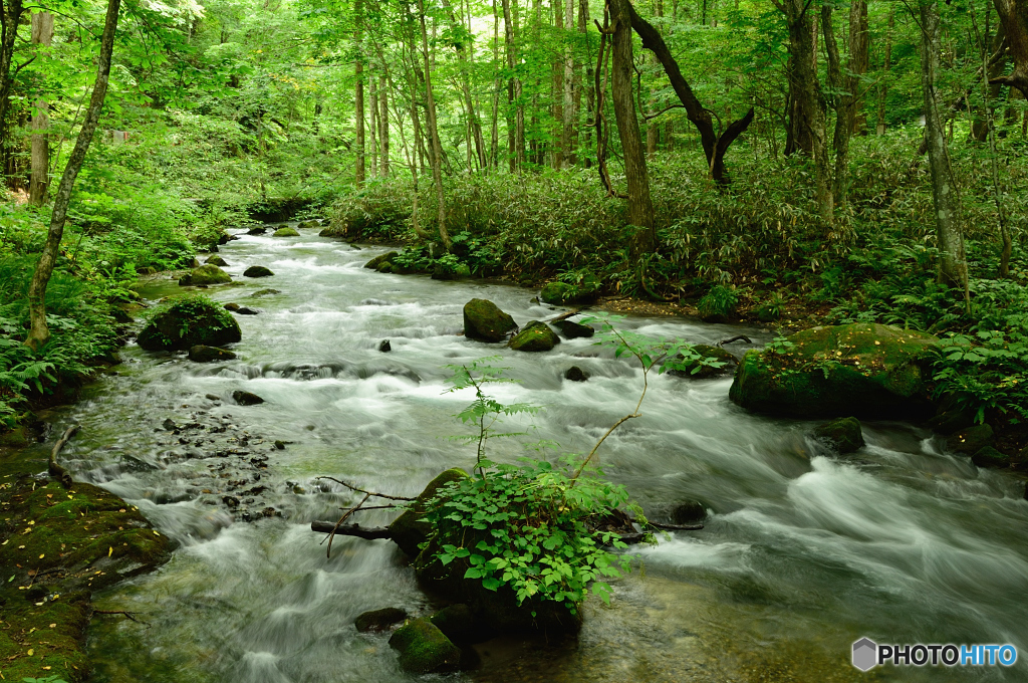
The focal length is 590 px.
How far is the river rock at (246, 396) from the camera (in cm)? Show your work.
Opposite edges: (232, 394), (264, 401)
Physical size ≈ 37.8 cm
Size in the image = √((264 − 232)² + (401 − 394)²) = 33 px
Depth = focal length × physical size / size in the image = 590 × 37.8 / 33 = 675.8 cm
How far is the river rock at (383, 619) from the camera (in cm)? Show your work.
Opposite edges: (354, 625), (407, 614)
Physical size ≈ 32.7 cm
Size in the image = √((407 − 354)² + (625 − 614)²) = 54 px
Depth = focal length × physical size / size in the image = 590 × 32.7 / 54 = 357.3 cm
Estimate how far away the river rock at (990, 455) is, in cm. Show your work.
Opposite edges: (971, 457), (1009, 458)
Physical size ≈ 35.7 cm
Size in the image = √((1009 − 971)² + (458 − 457)²) = 38 px
Depth = focal length × physical size / size in the image = 590 × 35.7 / 38 = 554.3 cm
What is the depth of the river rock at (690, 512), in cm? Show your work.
Opposite edges: (670, 514), (706, 514)
Physical size ≈ 29.3 cm
Size in the image = 706 − 670 = 36 px
Depth = focal length × physical size / size in the image = 590 × 29.3 / 36 = 480.2 cm
